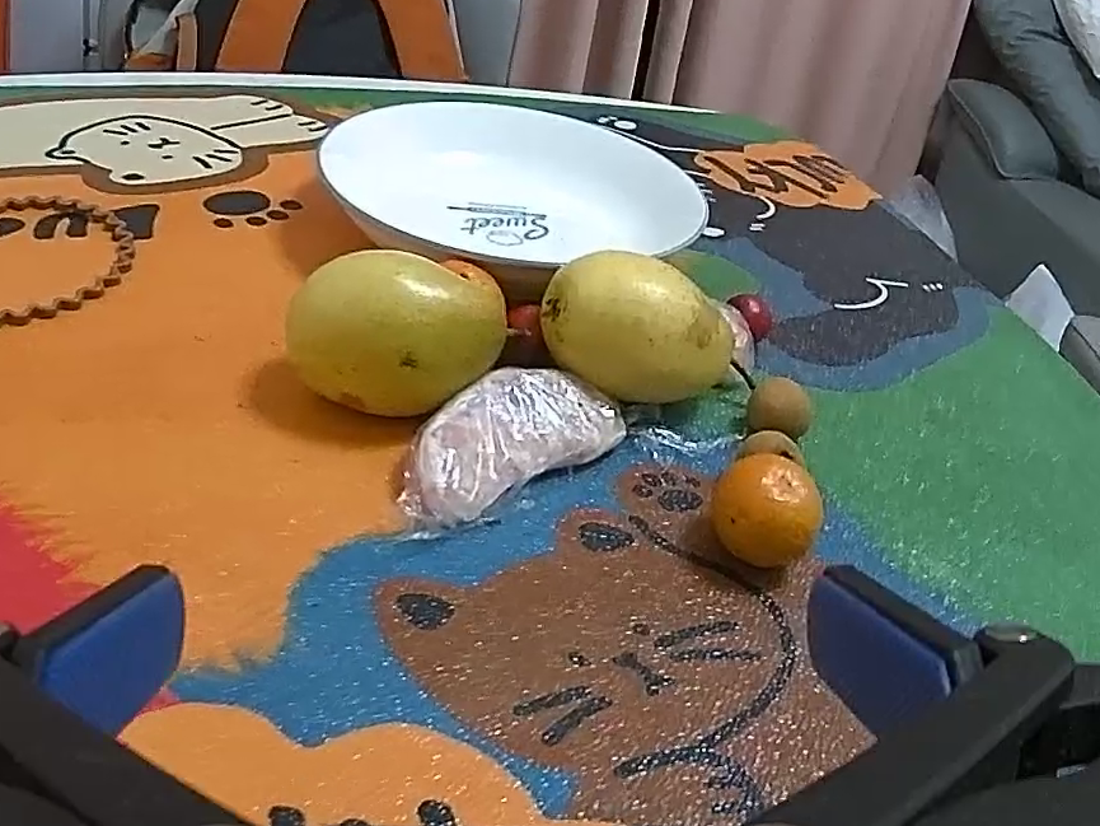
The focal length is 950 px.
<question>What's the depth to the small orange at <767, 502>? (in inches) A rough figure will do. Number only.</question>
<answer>12</answer>
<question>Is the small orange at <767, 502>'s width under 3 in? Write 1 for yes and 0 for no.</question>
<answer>1</answer>
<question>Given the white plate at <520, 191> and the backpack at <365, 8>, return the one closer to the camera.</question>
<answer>white plate</answer>
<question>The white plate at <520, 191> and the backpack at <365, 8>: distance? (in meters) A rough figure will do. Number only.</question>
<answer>0.49</answer>
